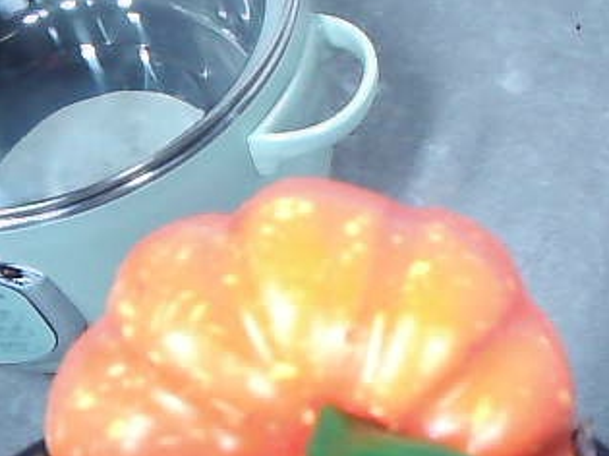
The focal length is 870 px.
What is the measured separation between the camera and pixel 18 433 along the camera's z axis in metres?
0.414

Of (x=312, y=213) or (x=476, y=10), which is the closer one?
(x=312, y=213)

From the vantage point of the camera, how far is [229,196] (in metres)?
0.355

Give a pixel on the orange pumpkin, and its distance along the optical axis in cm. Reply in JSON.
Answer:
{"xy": [269, 312], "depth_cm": 10.3}

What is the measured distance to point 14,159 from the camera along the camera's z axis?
466 millimetres

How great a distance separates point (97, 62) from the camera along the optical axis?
0.483 metres

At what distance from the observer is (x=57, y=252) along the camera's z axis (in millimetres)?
327

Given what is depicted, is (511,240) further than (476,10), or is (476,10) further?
(476,10)

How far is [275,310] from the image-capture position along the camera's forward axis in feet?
0.338

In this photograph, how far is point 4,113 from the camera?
0.478 metres

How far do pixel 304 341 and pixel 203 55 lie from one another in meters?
0.391

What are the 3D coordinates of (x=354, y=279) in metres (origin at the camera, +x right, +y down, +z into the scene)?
(0.006, 0.006, 0.106)

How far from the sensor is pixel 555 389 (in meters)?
0.105

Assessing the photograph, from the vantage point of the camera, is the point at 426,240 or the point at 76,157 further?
the point at 76,157

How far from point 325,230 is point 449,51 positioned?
17.33 inches

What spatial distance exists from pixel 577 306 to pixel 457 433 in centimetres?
34.6

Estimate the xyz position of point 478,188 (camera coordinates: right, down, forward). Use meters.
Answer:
(0.094, -0.021, 0.471)

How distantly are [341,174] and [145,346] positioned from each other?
0.385 m
